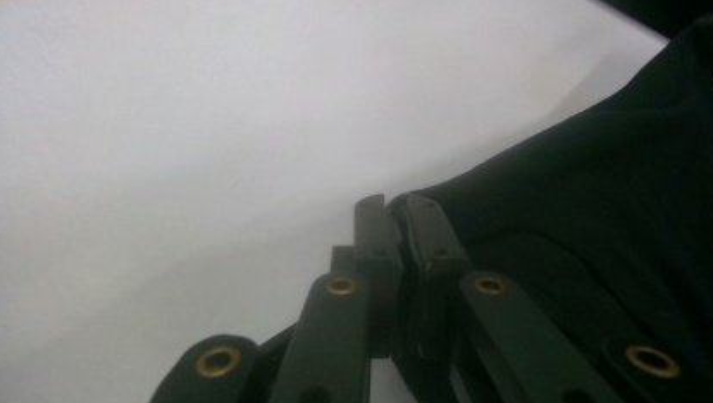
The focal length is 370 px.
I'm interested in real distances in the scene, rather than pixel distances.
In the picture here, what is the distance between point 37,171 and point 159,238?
67mm

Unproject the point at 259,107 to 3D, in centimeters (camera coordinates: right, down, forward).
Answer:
(-5.9, -5.7, 22.5)

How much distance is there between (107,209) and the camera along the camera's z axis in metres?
0.165

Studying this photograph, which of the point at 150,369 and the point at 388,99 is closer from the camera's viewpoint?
the point at 150,369

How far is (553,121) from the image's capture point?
0.285 meters

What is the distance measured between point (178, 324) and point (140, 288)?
0.022m

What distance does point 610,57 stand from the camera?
378mm

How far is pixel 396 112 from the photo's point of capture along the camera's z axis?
0.250 metres

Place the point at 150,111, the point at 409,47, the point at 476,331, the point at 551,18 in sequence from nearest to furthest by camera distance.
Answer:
the point at 476,331 → the point at 150,111 → the point at 409,47 → the point at 551,18

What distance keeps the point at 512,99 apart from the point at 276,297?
23.9 cm

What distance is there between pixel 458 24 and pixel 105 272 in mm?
342

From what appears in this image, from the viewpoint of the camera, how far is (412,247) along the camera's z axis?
8.8 cm

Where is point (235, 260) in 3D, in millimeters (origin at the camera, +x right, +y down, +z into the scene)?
(-53, 26, 163)

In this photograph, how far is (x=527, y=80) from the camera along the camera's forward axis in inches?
12.41

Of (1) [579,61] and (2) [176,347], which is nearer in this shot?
(2) [176,347]

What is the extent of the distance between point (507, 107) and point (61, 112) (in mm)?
284

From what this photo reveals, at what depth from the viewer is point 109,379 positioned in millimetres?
127

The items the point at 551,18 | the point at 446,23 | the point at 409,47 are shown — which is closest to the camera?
the point at 409,47

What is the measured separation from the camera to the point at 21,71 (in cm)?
20.3

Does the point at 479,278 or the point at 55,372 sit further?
the point at 55,372

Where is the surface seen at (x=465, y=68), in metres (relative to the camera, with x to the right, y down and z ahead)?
(0.090, -0.109, 0.305)

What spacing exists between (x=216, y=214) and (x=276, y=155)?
0.159 feet

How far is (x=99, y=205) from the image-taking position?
16.5 cm
